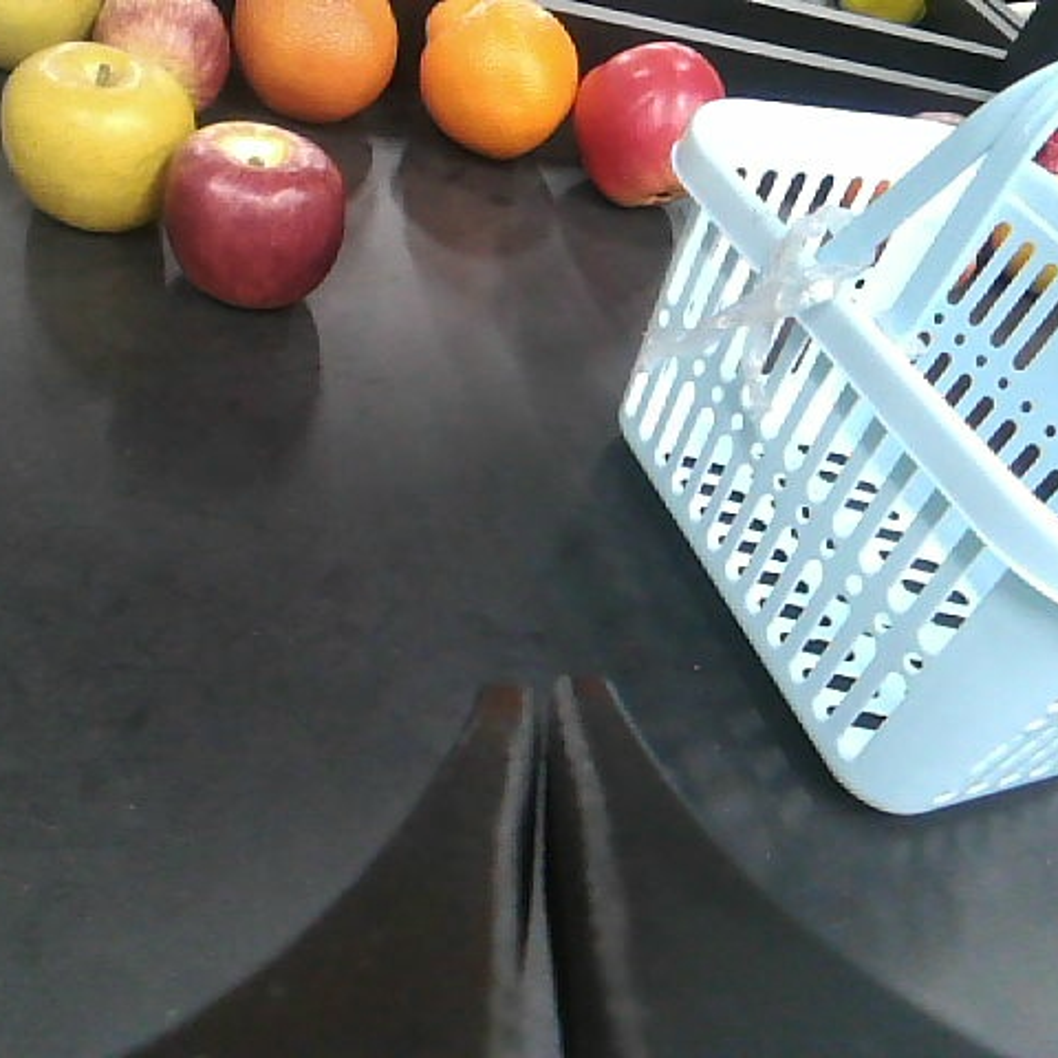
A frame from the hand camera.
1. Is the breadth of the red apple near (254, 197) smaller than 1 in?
no
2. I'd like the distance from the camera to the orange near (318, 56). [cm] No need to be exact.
61
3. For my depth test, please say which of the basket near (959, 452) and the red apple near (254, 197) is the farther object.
red apple
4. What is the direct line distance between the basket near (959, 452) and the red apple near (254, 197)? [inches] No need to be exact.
12
